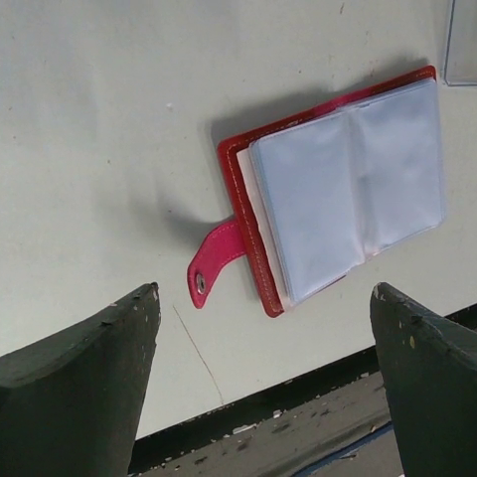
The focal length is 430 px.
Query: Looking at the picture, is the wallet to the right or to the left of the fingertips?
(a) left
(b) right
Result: b
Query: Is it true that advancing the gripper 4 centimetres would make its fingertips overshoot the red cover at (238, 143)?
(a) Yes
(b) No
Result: b
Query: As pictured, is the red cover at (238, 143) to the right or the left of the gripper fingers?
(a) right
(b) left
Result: b
